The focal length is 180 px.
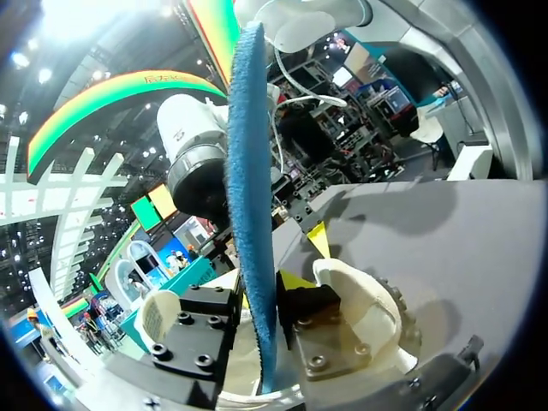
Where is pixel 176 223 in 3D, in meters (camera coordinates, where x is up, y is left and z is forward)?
(-0.741, 3.506, 6.391)

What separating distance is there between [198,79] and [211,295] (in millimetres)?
5957

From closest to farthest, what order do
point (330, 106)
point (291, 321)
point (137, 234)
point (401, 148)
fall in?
point (291, 321)
point (330, 106)
point (401, 148)
point (137, 234)

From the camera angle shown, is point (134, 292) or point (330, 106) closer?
point (330, 106)

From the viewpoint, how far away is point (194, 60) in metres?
3.66

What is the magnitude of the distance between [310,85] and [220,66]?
3554 millimetres

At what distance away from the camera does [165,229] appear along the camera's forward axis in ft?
20.65

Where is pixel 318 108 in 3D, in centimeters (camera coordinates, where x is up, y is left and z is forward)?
(133.8, -70.3, 219.5)

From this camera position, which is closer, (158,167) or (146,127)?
(146,127)

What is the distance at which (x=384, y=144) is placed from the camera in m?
2.25

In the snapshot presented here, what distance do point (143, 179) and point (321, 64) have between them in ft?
22.57

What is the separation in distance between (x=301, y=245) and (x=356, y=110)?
99.76 inches

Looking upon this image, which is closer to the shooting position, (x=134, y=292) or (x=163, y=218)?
(x=134, y=292)

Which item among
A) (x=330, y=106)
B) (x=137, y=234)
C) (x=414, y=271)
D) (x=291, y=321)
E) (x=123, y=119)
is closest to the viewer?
(x=291, y=321)

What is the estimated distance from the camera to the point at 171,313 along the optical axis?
0.386 ft

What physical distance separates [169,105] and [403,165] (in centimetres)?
288.6

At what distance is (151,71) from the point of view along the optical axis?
2915 millimetres

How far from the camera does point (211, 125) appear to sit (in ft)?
0.75

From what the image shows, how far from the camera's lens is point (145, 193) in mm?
6362

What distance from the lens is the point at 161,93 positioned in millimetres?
3664

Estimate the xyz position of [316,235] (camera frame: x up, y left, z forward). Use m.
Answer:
(-0.028, -0.045, 0.161)

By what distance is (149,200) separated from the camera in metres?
6.23

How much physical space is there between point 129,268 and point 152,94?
5.40 m
